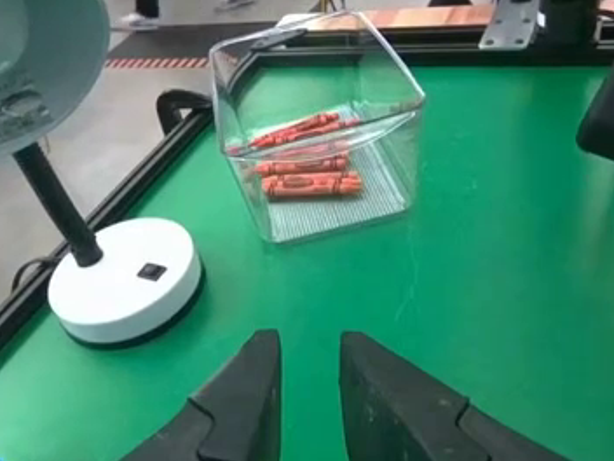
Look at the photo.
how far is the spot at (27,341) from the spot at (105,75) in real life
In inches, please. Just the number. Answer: 118.4
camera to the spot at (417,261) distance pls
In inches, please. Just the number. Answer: 17.3
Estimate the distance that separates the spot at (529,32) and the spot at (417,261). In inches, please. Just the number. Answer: 13.9
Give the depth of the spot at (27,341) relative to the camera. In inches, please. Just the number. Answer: 17.3
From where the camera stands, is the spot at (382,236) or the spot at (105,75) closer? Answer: spot at (382,236)
